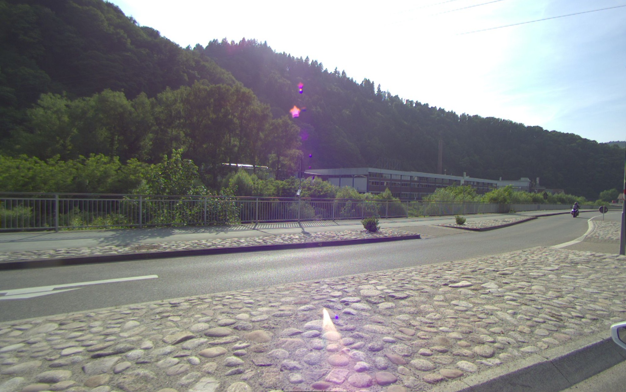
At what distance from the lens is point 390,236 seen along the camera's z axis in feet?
39.9

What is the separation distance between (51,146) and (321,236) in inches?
2497

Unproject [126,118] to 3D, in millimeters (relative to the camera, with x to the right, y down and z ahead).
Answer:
(-36316, -14794, 61817)

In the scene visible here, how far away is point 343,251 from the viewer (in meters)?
8.87

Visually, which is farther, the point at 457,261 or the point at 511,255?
the point at 511,255

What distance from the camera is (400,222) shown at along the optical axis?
55.9 ft

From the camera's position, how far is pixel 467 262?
6.52m

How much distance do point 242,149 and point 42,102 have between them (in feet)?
125

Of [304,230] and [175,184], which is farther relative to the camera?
[175,184]

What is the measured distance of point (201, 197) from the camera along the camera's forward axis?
13295 mm

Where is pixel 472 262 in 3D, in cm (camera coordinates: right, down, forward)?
(314, 124, 641)

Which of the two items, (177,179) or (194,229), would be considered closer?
(194,229)

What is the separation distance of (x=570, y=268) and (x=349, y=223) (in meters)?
9.95

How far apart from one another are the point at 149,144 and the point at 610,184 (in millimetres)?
74061

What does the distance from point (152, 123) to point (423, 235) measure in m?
65.8

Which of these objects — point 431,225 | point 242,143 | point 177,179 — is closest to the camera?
point 177,179

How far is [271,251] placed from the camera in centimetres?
872

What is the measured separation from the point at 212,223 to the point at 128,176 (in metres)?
32.9

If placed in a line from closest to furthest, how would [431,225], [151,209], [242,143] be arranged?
1. [151,209]
2. [431,225]
3. [242,143]

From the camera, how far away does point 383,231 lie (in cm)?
1251

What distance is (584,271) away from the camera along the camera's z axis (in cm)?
559

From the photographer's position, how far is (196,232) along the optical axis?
10.8 metres

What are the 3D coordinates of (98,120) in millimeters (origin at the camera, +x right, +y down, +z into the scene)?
(-42994, -14780, 63700)
